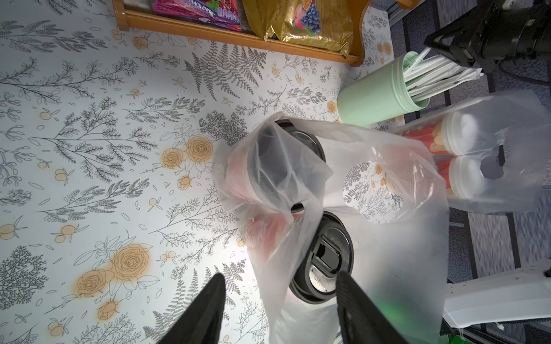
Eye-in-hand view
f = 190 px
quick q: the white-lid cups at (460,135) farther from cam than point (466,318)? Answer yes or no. Yes
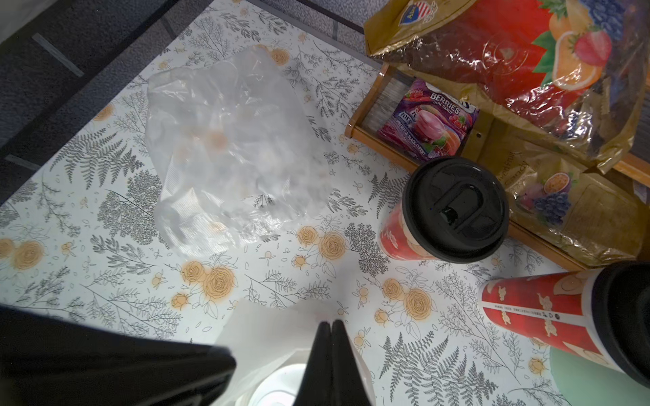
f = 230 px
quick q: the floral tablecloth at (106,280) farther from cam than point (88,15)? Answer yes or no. No
